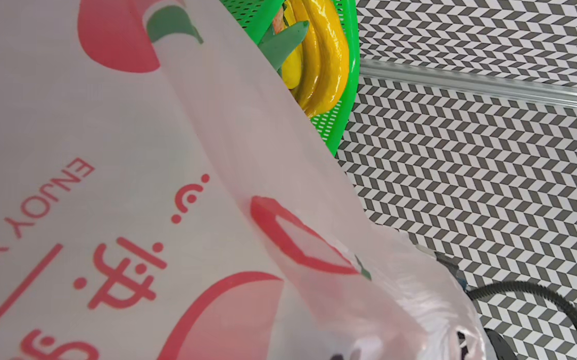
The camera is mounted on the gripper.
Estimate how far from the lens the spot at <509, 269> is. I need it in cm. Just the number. 74.9
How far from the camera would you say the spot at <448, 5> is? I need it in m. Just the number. 0.614
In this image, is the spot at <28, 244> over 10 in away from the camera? no
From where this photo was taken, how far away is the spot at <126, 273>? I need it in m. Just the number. 0.105
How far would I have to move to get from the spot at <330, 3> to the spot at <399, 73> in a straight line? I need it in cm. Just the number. 53.1
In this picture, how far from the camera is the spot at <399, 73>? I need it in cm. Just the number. 88.0
